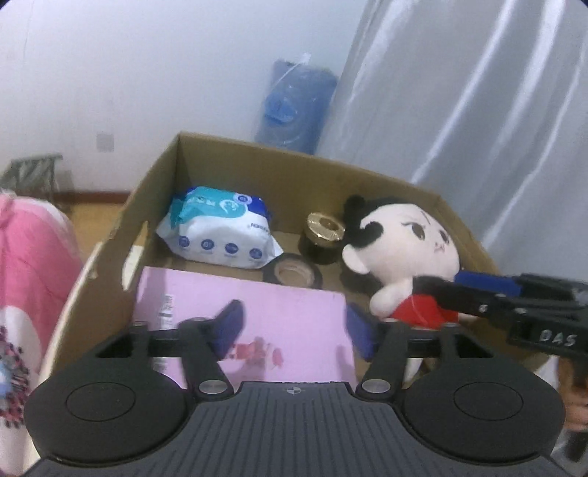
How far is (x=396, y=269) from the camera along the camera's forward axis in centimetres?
26.0

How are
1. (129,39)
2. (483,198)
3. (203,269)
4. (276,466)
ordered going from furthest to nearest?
(129,39) → (483,198) → (203,269) → (276,466)

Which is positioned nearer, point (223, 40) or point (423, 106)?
point (423, 106)

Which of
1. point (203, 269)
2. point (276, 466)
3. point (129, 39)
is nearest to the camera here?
point (276, 466)

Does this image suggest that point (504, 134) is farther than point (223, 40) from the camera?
No

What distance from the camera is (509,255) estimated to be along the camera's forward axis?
35.1cm

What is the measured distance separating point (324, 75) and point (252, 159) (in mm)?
712

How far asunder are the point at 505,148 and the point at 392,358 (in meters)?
0.43

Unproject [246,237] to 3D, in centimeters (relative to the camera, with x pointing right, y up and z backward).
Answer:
(-4.7, 0.7, -27.7)

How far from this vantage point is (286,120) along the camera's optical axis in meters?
0.88

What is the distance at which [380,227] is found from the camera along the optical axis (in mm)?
271

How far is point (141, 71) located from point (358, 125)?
0.81m

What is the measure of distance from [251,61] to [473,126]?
797 mm

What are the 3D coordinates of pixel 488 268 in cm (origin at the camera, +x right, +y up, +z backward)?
(22.5, -2.8, -25.7)

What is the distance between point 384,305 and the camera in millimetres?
249

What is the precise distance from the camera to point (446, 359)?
0.225 ft

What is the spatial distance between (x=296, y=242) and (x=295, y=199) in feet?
0.19

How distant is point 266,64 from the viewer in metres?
0.84

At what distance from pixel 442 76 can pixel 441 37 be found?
8.5 centimetres

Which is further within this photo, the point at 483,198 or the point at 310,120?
the point at 310,120

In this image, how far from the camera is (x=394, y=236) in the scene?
0.26 metres

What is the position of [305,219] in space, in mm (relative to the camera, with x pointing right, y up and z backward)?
(17, 31, -350)

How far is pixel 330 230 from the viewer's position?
32.9 centimetres
